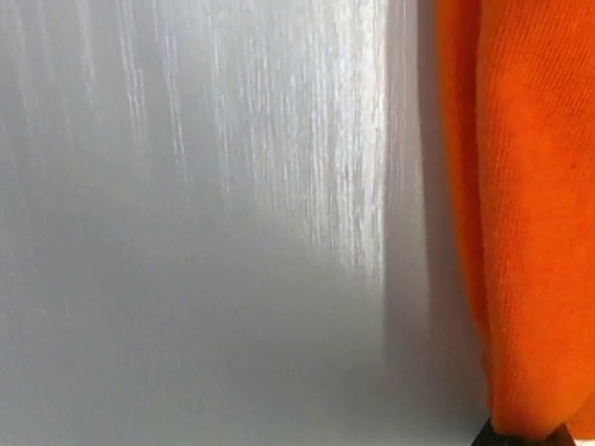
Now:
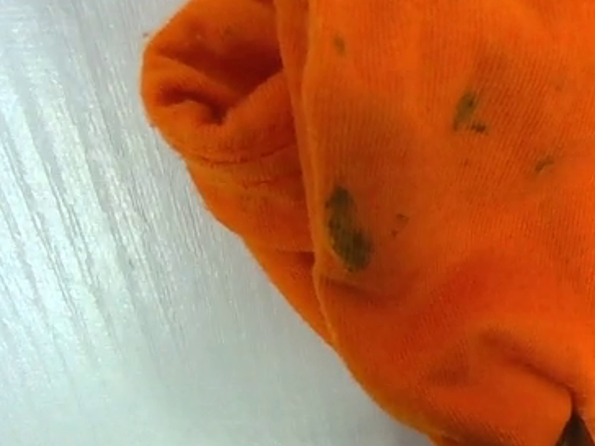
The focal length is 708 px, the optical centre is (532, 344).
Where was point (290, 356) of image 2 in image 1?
[396, 173]
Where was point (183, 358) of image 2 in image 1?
[278, 159]
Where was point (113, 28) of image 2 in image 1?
out of view
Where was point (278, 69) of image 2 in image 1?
out of view
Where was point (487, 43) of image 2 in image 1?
out of view
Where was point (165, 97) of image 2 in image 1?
out of view
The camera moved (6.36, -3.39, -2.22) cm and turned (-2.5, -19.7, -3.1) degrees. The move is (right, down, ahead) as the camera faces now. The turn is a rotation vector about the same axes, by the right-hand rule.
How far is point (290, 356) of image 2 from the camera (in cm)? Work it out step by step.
Match in image 1: (396, 173)
Lens distortion: small
With the camera's turn undone = (396, 173) rotated by (2.5, 19.7, 3.1) degrees = (652, 140)
Shift in x = 652 - 290 = 362 px
Pixels from centre = 652 - 532 = 120 px
Depth = (focal length × move right - pixels from centre × move ahead) / shift = (708 × 6.36 - 120 × (-2.22)) / 362 = (4502.88 - (-266.4)) / 362 = 4769.28 / 362 = 13.2 cm
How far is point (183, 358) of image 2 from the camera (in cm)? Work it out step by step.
Match in image 1: (278, 159)
Lens distortion: small
With the camera's turn undone = (278, 159) rotated by (2.5, 19.7, 3.1) degrees = (541, 130)
Shift in x = 541 - 183 = 358 px
Pixels from centre = 541 - 532 = 9 px
Depth = (focal length × move right - pixels from centre × move ahead) / shift = (708 × 6.36 - 9 × (-2.22)) / 358 = (4502.88 - (-19.98)) / 358 = 4522.86 / 358 = 12.6 cm
